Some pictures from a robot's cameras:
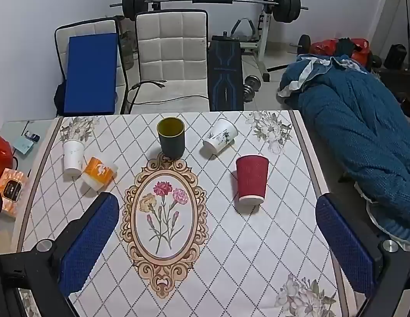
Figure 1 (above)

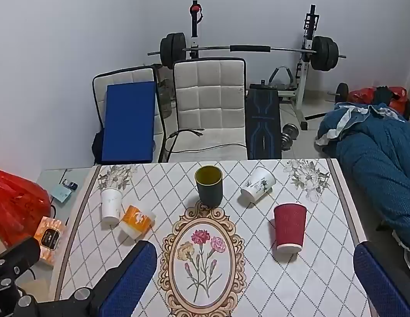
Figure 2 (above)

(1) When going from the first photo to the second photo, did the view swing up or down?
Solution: up
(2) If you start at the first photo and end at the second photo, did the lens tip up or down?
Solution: up
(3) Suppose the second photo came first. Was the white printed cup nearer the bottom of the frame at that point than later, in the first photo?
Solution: yes
